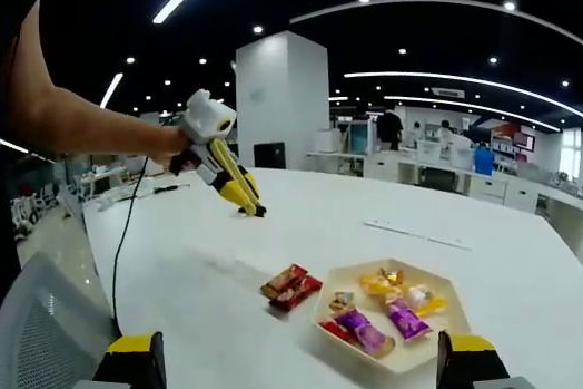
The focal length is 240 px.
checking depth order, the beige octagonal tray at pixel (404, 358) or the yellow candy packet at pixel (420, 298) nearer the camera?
The beige octagonal tray.
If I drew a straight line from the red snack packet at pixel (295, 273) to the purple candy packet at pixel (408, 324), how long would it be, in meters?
0.20 metres.
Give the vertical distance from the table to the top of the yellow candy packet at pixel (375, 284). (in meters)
0.03 metres.
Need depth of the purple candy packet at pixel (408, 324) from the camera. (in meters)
0.25 metres.
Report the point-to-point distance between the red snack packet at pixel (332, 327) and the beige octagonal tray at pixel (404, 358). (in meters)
0.09 metres.
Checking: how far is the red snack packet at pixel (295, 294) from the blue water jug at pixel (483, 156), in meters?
2.46 metres.
